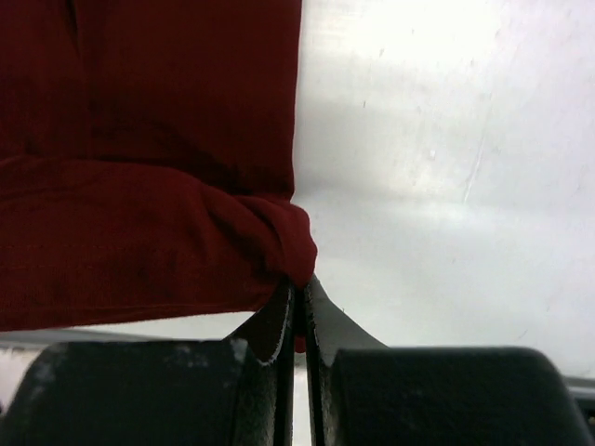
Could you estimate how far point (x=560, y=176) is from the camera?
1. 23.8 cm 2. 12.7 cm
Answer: 1
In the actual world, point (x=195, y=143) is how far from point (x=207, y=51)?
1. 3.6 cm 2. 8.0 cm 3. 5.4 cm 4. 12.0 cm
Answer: 3
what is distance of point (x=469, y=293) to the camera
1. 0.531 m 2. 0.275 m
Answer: 2
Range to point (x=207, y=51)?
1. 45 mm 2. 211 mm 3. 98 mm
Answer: 2
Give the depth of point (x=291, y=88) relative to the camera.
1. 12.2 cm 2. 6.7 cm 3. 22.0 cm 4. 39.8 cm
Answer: 3
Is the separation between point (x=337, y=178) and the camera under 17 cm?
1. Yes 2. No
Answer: 2
